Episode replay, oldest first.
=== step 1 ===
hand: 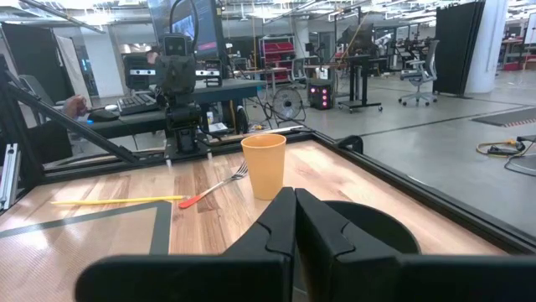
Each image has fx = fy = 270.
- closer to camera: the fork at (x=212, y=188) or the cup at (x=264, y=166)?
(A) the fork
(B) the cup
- B
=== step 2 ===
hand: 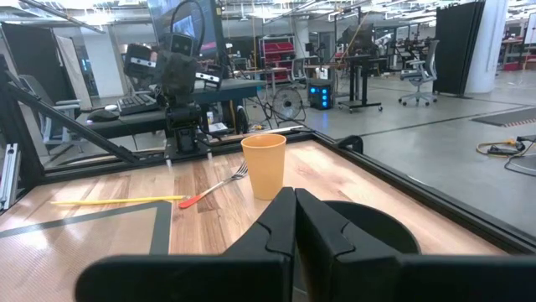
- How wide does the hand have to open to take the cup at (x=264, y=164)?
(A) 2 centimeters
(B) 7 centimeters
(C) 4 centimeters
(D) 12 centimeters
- B
